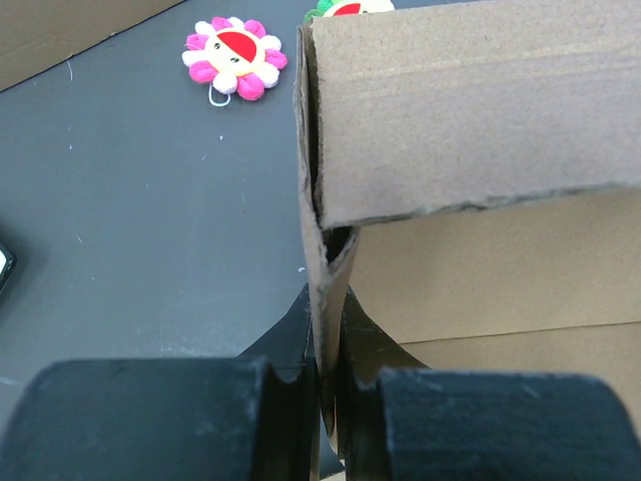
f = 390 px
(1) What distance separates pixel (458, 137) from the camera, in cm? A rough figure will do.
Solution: 7 cm
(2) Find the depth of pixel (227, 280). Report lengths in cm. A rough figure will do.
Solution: 24 cm
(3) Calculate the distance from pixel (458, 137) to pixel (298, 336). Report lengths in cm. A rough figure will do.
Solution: 6 cm
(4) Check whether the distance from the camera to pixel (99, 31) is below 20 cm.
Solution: Nope
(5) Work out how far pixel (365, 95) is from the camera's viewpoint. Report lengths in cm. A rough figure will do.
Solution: 8 cm
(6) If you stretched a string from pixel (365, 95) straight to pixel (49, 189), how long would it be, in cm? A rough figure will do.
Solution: 27 cm
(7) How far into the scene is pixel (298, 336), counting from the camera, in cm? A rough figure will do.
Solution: 9 cm
